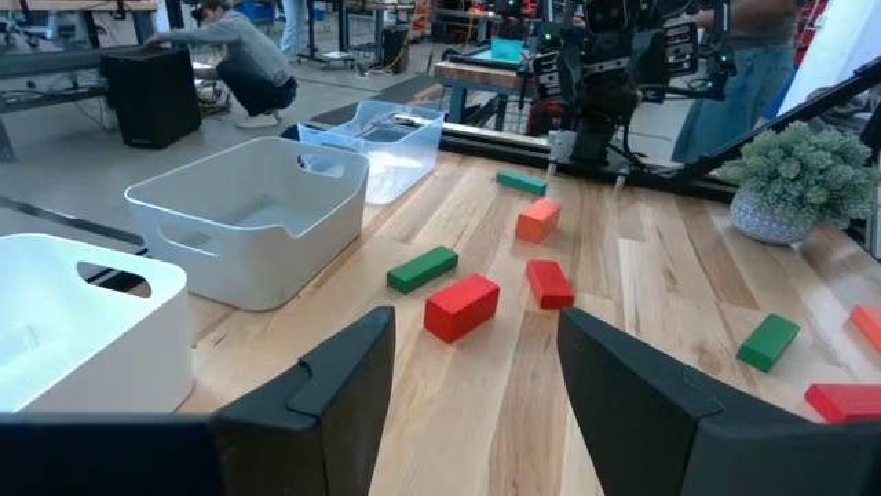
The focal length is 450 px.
Prompt: Packing a shelf left to right in the order shown in the photo, does the red block at (463, 303) go in before or after the green block at (768, 339)?
Response: before

Prompt: Going by the picture, should the green block at (768, 339) be shifted left or right to make it less off-centre?
Response: left

Prompt: If this photo were rotated 90 degrees counterclockwise, would the white bin at (227, 240) end up nearer the bottom or top?
Response: bottom

